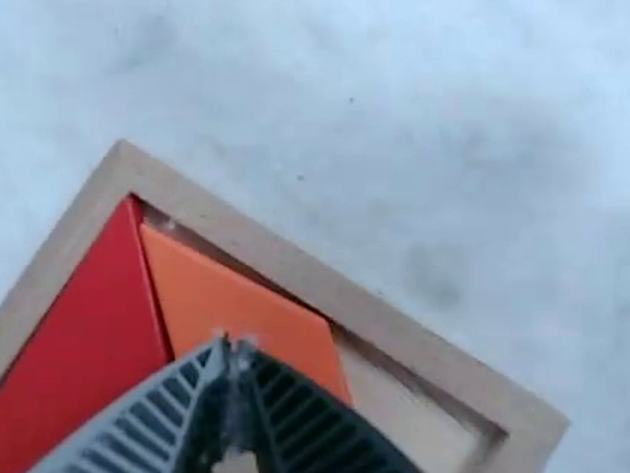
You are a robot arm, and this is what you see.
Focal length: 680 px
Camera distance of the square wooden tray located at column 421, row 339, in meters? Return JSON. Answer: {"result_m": 0.144}
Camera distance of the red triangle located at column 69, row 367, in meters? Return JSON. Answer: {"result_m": 0.138}
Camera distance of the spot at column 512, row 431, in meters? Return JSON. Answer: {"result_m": 0.144}
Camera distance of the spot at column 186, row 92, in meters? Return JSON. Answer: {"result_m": 0.148}
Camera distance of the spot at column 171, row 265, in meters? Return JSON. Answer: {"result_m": 0.139}
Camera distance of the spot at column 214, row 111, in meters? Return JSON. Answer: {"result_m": 0.148}
